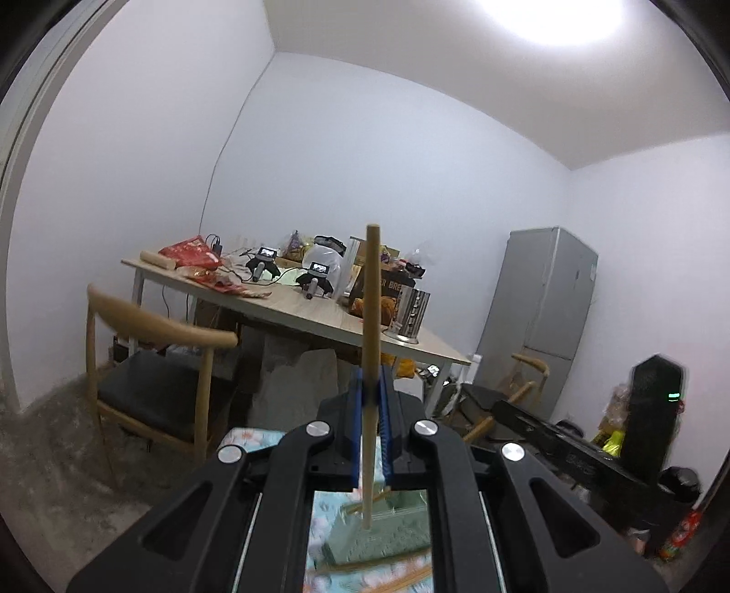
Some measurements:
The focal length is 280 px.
> Check whether the distance from the camera to point (183, 132) is below 0.55 m. Return a boolean.
false
> What's the depth to point (294, 375), in m? Answer in a sentence.
The depth is 1.25 m.
> Point (389, 122) — depth, in m? Tell me briefly.
Depth: 2.00 m.
> Between point (576, 177) and point (547, 338), which is further from where the shot was taken? Answer in a sentence.
That's point (576, 177).
> I want to know how far point (508, 342) is from the camera. Measure in m. Tell me briefly.
1.92 m.
> What is the direct line distance between point (576, 177) and point (294, 375), in m? Tell me briefly.
Around 3.23 m, point to point.
